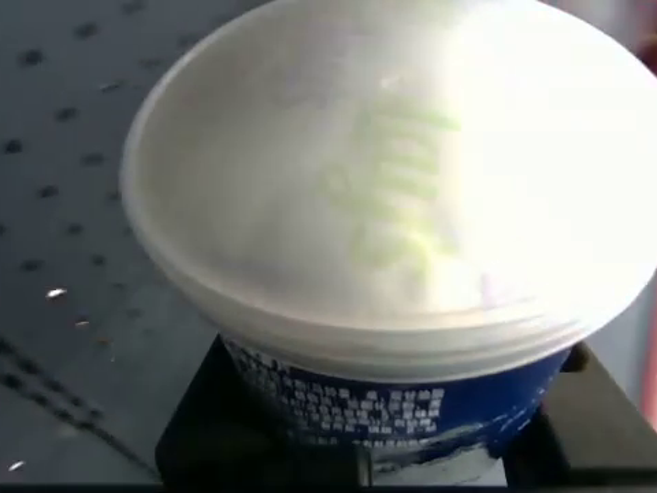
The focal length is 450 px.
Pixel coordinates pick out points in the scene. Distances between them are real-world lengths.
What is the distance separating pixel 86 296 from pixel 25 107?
3.89 inches

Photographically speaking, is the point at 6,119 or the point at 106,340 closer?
the point at 6,119

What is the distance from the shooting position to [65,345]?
0.793 feet

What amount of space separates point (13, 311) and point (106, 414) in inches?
3.73

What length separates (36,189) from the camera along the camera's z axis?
0.672ft

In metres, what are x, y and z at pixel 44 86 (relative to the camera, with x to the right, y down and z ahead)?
(-0.117, -0.066, 0.194)

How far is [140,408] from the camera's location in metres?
0.293

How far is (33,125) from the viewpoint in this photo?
195 millimetres

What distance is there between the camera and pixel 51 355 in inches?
9.34

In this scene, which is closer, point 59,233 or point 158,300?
point 59,233

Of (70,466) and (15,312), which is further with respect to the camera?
(70,466)

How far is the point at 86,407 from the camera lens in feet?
0.865

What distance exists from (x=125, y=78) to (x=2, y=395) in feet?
0.535

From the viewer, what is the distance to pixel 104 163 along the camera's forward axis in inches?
8.98

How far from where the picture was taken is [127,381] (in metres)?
0.282

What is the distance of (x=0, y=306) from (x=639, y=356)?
0.354 metres

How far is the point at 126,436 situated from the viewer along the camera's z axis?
0.292m

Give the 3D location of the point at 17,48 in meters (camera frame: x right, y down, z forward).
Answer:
(-0.119, -0.076, 0.181)

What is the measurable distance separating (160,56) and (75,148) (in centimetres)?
6.4

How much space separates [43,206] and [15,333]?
6.2 centimetres

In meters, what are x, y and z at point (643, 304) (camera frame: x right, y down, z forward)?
(0.218, 0.040, 0.298)
